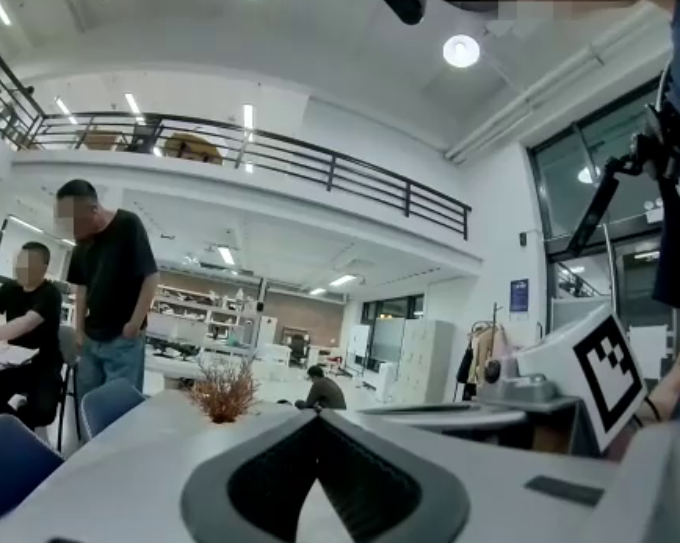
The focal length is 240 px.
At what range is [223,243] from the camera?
4.148 metres

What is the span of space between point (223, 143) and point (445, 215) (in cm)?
354.7

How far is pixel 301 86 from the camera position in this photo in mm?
3288

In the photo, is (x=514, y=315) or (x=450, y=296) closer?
(x=514, y=315)

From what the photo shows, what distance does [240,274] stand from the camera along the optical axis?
2.518 meters

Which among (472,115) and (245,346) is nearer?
(245,346)

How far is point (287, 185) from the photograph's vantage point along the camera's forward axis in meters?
2.694

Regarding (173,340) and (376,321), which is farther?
(376,321)

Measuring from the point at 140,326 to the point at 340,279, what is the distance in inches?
161.32

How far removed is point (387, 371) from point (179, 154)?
5295mm

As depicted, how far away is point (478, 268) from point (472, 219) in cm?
90.4

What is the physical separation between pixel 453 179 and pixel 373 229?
91.35 inches

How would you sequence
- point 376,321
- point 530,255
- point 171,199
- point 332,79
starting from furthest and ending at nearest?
point 376,321 → point 332,79 → point 530,255 → point 171,199

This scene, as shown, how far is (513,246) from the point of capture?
3.092 meters

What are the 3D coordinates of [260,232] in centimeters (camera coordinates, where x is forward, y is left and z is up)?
(370.3, 126.9, 65.4)

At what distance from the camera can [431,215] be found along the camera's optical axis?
370.7cm

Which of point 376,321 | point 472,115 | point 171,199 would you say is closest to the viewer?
point 171,199

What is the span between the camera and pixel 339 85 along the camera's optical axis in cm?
339.2

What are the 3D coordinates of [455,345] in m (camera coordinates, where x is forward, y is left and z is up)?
(3.693, -1.954, -1.195)

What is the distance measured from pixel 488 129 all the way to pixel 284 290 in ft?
16.552

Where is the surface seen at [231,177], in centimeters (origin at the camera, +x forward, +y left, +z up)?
(247.3, 121.3, 110.1)

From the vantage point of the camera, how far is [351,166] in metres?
3.373

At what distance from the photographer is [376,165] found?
360.2cm
